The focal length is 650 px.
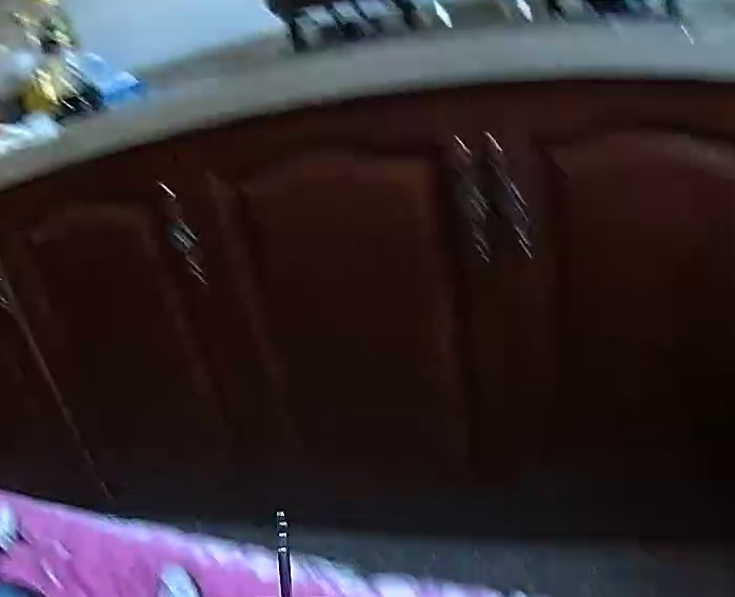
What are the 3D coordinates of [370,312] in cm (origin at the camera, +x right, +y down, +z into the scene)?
(0.4, 1.9, 88.9)

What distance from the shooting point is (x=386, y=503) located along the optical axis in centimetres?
105.4

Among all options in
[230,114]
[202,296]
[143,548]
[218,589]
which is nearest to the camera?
[218,589]

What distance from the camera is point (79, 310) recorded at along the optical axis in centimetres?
100.0

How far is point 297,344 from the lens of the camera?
942mm

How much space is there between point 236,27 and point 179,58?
14.9cm

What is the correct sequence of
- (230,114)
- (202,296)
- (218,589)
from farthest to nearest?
(202,296)
(230,114)
(218,589)

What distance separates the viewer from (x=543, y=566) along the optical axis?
97.5 centimetres

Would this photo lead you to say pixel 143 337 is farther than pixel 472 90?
Yes

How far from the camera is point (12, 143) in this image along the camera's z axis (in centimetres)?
96.3

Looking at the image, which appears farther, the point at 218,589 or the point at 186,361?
the point at 186,361

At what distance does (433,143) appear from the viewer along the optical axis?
76.2 cm

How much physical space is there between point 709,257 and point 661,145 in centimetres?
15.1

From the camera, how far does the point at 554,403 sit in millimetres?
885

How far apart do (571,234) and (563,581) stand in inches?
21.86

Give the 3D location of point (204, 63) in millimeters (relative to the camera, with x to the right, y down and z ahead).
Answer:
(-315, -503, 1270)

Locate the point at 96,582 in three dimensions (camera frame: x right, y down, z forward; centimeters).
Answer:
(-17.9, 18.4, 37.3)

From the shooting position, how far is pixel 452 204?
0.792m

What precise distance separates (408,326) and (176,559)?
0.563 meters

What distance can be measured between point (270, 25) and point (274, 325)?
70.4 cm

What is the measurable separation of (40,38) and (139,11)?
36.8cm

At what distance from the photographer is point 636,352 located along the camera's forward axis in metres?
0.818
